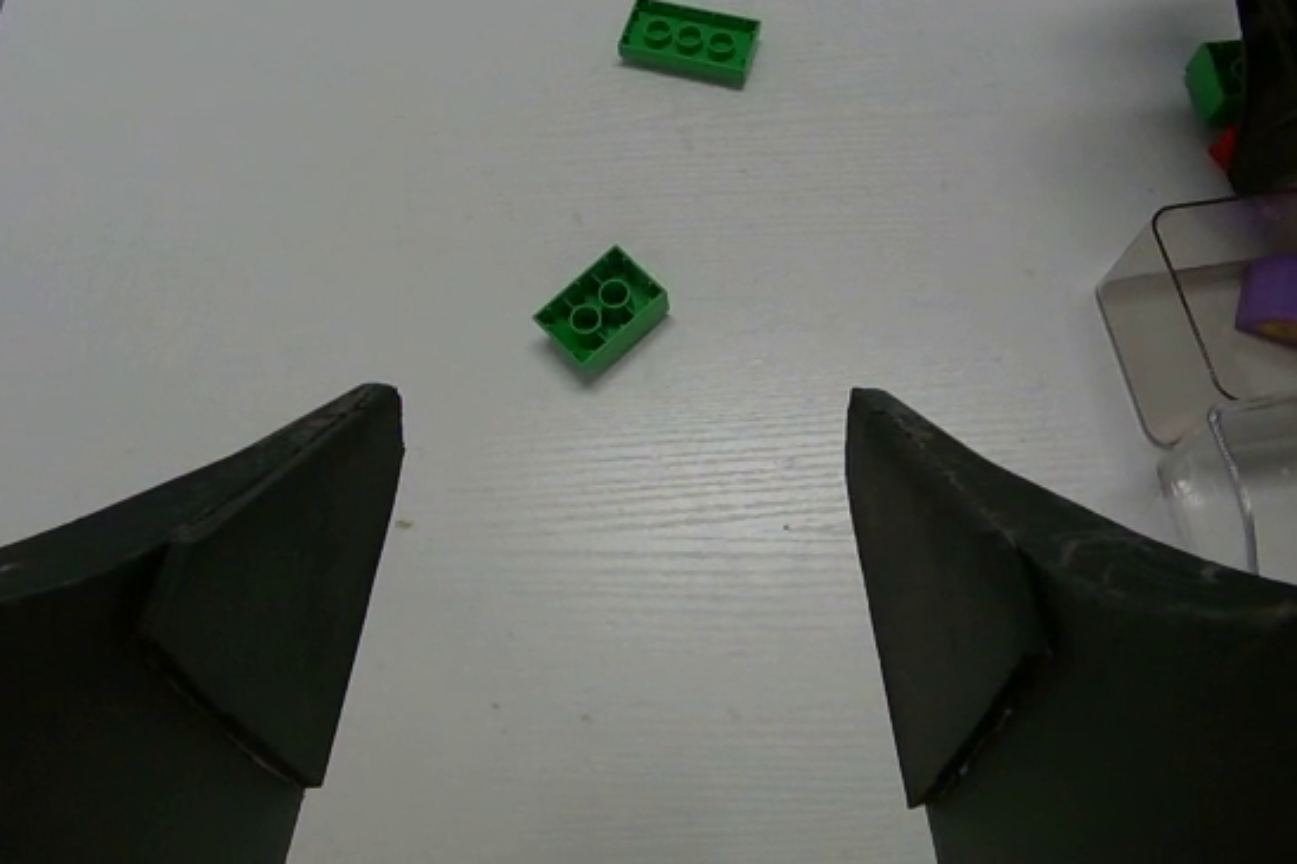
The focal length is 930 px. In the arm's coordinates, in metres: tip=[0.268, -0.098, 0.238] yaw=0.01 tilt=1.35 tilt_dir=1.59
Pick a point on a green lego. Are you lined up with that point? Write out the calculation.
Green lego: at (673, 36)
Where the gripper would land if lowered vertically: (659, 616)
Offset right in the image ≈ 0.007 m
Offset up in the image ≈ 0.269 m
Image right, in the arm's axes = (cos(yaw), sin(yaw)) = (cos(0.01), sin(0.01)) = (1.000, 0.010)
Image up, in the arm's axes = (-sin(yaw), cos(yaw)) = (-0.010, 1.000)
Move = offset right × image right + offset up × image up = 0.007 × (1.000, 0.010) + 0.269 × (-0.010, 1.000) = (0.004, 0.269) m
New position = tip + move = (0.268, -0.098) + (0.004, 0.269) = (0.272, 0.171) m
Distance to move = √(0.004² + 0.269²) = 0.269 m
Lined up (within 0.02 m)? 0.269 ≥ 0.02, so no
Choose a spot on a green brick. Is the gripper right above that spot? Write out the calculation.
Green brick: at (1215, 72)
Where the gripper would land if lowered vertically: (659, 616)
Offset right in the image ≈ 0.248 m
Offset up in the image ≈ 0.225 m
Image right, in the arm's axes = (cos(yaw), sin(yaw)) = (cos(0.01), sin(0.01)) = (1.000, 0.010)
Image up, in the arm's axes = (-sin(yaw), cos(yaw)) = (-0.010, 1.000)
Move = offset right × image right + offset up × image up = 0.248 × (1.000, 0.010) + 0.225 × (-0.010, 1.000) = (0.246, 0.227) m
New position = tip + move = (0.268, -0.098) + (0.246, 0.227) = (0.514, 0.129) m
Distance to move = √(0.246² + 0.227²) = 0.335 m
Lined up (within 0.02 m)? 0.335 ≥ 0.02, so no
